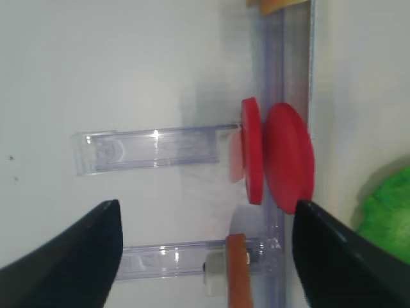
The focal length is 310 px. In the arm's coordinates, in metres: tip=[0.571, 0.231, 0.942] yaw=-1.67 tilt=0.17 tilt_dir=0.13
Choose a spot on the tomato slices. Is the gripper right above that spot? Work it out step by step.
Tomato slices: pixel (275, 154)
Where the gripper would land: (212, 133)
Gap right in the image ~ 0.045 m
Gap up in the image ~ -0.004 m
Image right, in the arm's axes = (cos(yaw), sin(yaw)) = (cos(-1.67), sin(-1.67)) = (-0.099, -0.995)
Image up, in the arm's axes = (-sin(yaw), cos(yaw)) = (0.995, -0.099)
Move = gap right * image right + gap up * image up = 0.045 * (-0.099, -0.995) + (-0.004) * (0.995, -0.099) = (-0.008, -0.044) m
New position = tip + move = (0.571, 0.231) + (-0.008, -0.044) = (0.563, 0.187) m
Length of the move = sqrt((-0.008)**2 + (-0.044)**2) = 0.045 m
Lined up (within 0.02 m)? 0.045 >= 0.02, so no
